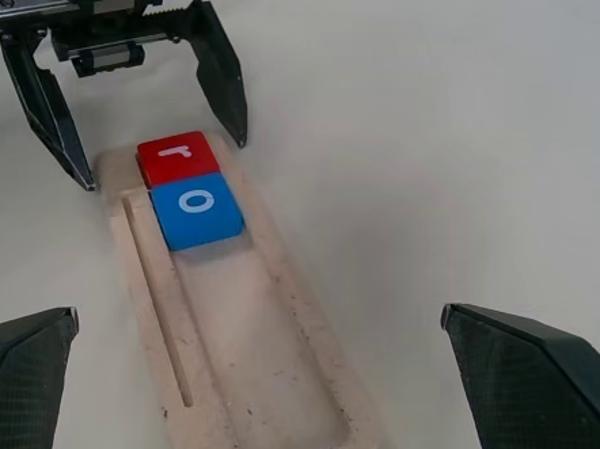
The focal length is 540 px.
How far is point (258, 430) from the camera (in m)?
0.167
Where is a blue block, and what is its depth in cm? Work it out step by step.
Pixel: (197, 210)
Endpoints: (158, 220), (235, 201)
Size in pixels = sqrt((235 - 158)^2 + (220 - 201)^2) = 79 px
Physical size ≈ 3.3 cm
Depth = focal length * physical size / size in pixels = 540 * 3.3 / 79 = 22.6 cm
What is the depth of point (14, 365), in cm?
7.4
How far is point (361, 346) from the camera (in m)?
0.186
